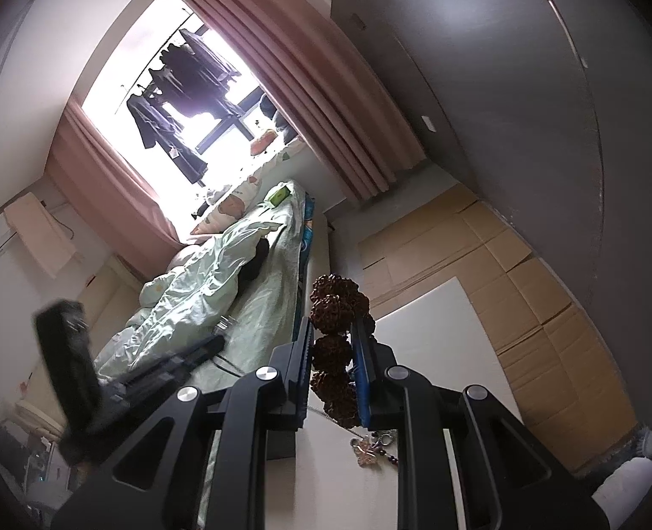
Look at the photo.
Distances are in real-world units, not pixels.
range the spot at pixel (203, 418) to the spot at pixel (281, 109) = 1.6 m
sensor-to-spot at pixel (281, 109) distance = 1.4 m
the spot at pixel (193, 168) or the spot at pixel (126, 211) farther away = The spot at pixel (193, 168)
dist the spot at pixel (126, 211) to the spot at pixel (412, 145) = 2.3 m
